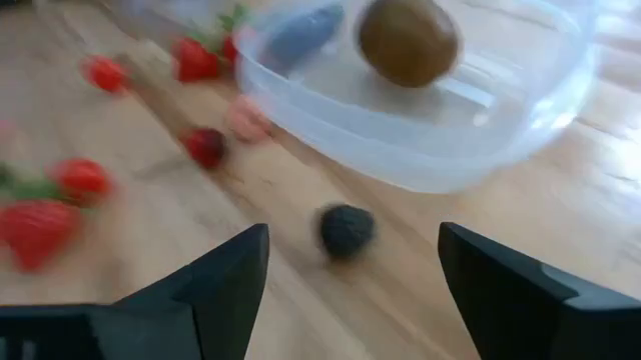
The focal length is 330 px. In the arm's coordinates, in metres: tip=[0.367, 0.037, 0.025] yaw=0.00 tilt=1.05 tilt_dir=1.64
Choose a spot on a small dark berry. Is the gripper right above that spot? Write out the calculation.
Small dark berry: pixel (347, 230)
Going straight down, the gripper lands at: (363, 283)
Error right in the image ≈ -0.005 m
Error up in the image ≈ 0.016 m
Image right, in the arm's axes = (cos(yaw), sin(yaw)) = (cos(0.00), sin(0.00)) = (1.000, 0.000)
Image up, in the arm's axes = (-sin(yaw), cos(yaw)) = (0.000, 1.000)
Move = error right × image right + error up × image up = -0.005 × (1.000, 0.000) + 0.016 × (0.000, 1.000) = (-0.005, 0.016) m
Target = tip + move = (0.367, 0.037) + (-0.005, 0.016) = (0.362, 0.053) m
Length of the move = √((-0.005)² + 0.016²) = 0.017 m
Lined up (within 0.02 m)? 0.017 < 0.02, so yes
